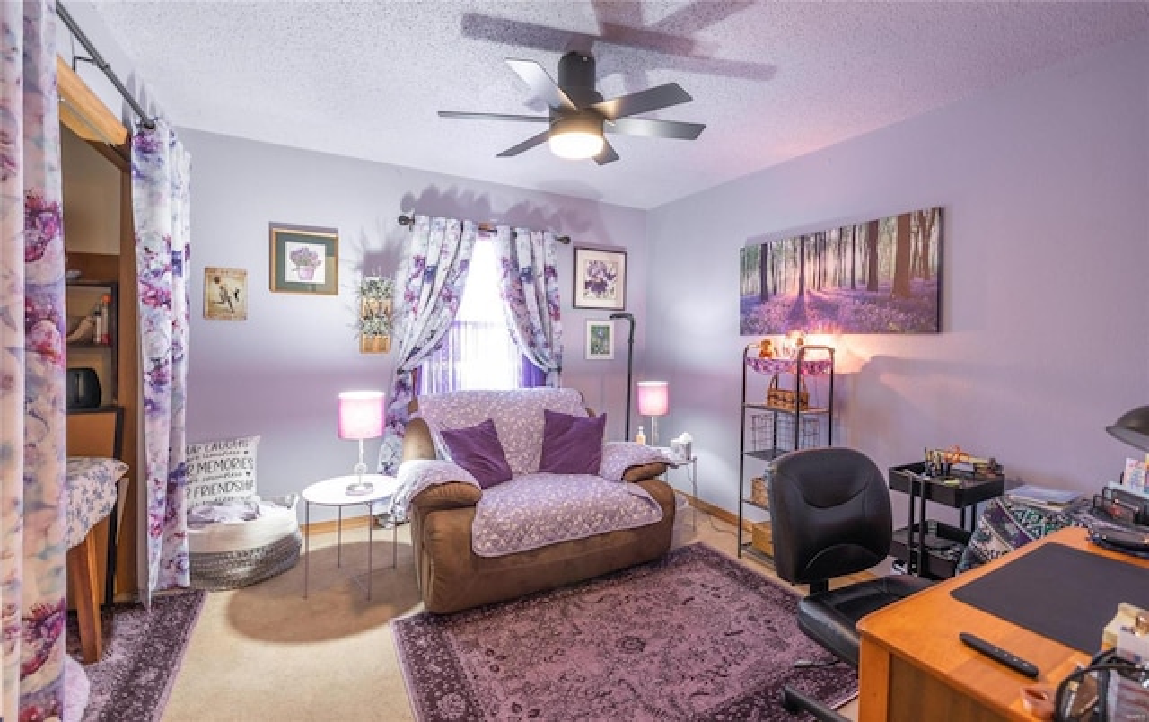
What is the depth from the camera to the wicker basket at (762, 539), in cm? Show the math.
Opposite edges: (766, 521), (769, 557)
Physical span across the line of sight ≈ 23.2 cm
Apparent span = √((769 - 766)² + (557 - 521)²) = 36 px
Focal length ≈ 520 px
Depth = focal length × physical span / apparent span = 520 × 23.2 / 36 = 335.1 cm
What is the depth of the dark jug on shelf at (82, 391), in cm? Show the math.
Opposite edges: (84, 367), (84, 409)
Physical span across the line of sight ≈ 20.3 cm
Apparent span = 409 - 367 = 42 px
Depth = focal length × physical span / apparent span = 520 × 20.3 / 42 = 251.3 cm
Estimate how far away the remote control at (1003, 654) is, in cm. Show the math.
Opposite edges: (959, 635), (1039, 675)
Physical span across the line of sight ≈ 16.8 cm
Apparent span = √((1039 - 959)² + (675 - 635)²) = 89 px
Depth = focal length × physical span / apparent span = 520 × 16.8 / 89 = 98.2 cm
